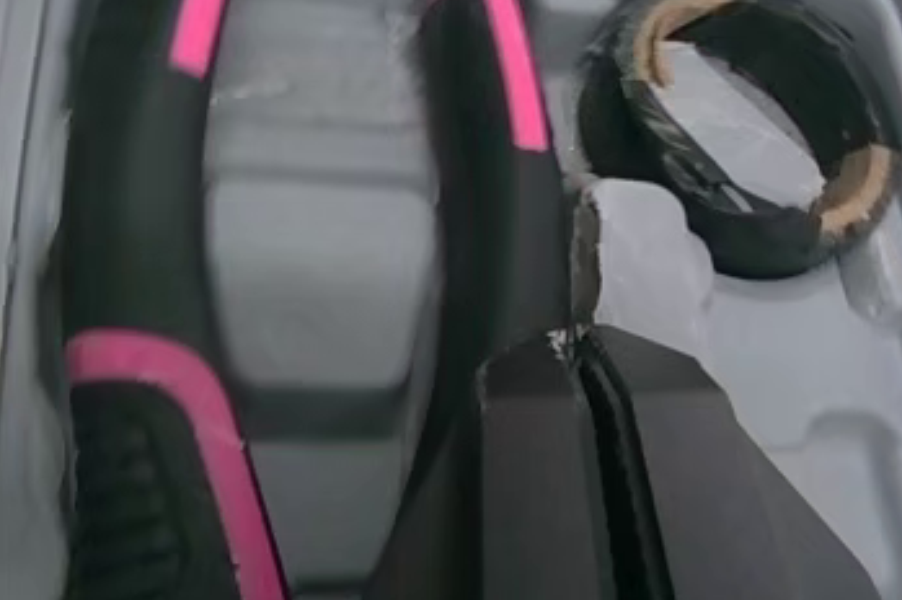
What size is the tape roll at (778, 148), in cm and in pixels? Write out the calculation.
Real span ≈ 4.5 cm
Edge pixels: (614, 15), (871, 223)
Span in pixels = sqrt((871 - 614)^2 + (223 - 15)^2) = 331 px
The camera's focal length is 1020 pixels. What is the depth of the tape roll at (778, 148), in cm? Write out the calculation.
Distance = focal length * real span / span in pixels = 1020 * 4.5 / 331 = 13.9 cm
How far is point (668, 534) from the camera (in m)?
0.06
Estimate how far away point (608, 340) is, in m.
0.09
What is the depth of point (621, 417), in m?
0.07
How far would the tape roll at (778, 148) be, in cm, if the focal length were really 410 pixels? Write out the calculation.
Distance = focal length * real span / span in pixels = 410 * 4.5 / 331 = 5.6 cm
